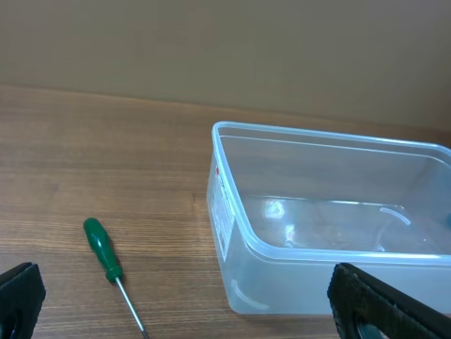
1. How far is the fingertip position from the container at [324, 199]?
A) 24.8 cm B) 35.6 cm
B
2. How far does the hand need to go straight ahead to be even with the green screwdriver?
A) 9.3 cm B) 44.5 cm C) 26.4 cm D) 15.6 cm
D
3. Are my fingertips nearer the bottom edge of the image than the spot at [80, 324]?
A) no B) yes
A
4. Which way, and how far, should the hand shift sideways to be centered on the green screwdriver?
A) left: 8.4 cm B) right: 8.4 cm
A
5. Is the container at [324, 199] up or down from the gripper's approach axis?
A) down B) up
A
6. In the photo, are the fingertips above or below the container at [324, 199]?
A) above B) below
B
